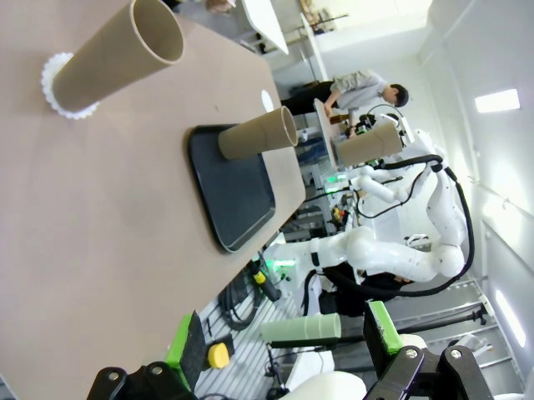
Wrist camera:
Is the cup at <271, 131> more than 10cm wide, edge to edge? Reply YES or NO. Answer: NO
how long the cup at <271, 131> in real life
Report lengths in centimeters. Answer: Roughly 17cm.
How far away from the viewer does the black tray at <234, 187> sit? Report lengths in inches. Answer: Around 27in.
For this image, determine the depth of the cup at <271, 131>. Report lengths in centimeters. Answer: It's 59cm away.
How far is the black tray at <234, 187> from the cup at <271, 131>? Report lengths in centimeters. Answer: 16cm
